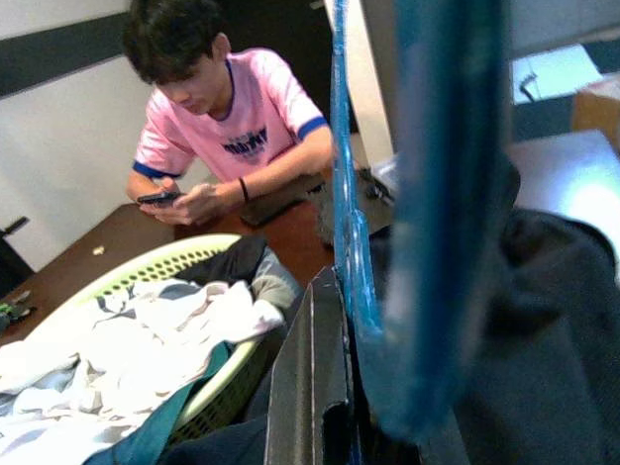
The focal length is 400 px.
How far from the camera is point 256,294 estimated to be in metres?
0.39

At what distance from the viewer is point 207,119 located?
3.001 feet

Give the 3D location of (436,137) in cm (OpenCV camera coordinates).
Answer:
(2.2, -1.7, 6.9)

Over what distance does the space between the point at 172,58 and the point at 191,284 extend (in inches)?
17.19

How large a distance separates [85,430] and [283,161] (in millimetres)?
579

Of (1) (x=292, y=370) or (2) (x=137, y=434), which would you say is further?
(2) (x=137, y=434)

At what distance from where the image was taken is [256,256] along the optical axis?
428mm

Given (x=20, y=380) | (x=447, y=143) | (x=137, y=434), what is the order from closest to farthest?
(x=447, y=143) → (x=137, y=434) → (x=20, y=380)

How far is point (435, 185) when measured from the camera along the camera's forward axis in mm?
71

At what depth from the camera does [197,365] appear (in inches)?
12.71

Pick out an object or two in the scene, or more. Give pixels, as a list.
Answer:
- blue hanger (440,193)

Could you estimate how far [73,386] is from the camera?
390 mm

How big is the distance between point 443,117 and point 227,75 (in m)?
0.85

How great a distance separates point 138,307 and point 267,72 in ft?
2.01

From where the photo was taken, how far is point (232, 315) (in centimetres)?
35.2

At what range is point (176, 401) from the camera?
29.5 centimetres

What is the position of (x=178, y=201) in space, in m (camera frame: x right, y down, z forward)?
(-0.241, -0.058, 0.733)

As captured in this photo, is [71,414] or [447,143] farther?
[71,414]
